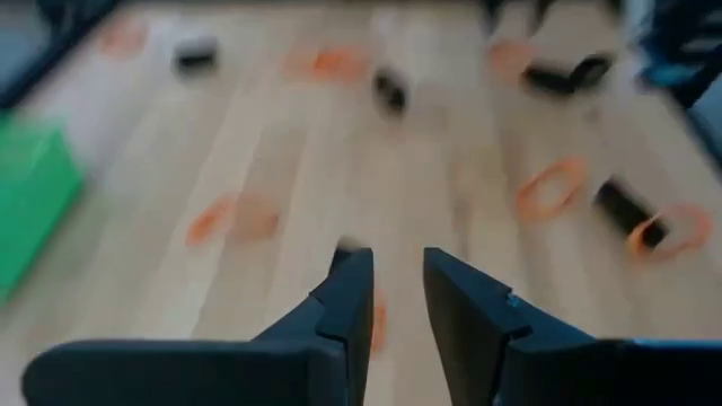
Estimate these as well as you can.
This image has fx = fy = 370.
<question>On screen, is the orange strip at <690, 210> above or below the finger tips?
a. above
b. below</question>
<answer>a.</answer>
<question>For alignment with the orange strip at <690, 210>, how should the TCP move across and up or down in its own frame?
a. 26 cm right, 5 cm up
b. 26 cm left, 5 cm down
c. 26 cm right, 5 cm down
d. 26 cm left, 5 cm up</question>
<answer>c.</answer>
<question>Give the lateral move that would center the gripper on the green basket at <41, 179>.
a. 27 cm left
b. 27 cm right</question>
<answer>a.</answer>
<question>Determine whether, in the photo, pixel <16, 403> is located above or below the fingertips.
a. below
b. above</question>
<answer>a.</answer>
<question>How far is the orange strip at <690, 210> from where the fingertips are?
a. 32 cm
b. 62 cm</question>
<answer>a.</answer>
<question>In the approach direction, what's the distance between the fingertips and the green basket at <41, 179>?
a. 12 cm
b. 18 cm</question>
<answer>b.</answer>
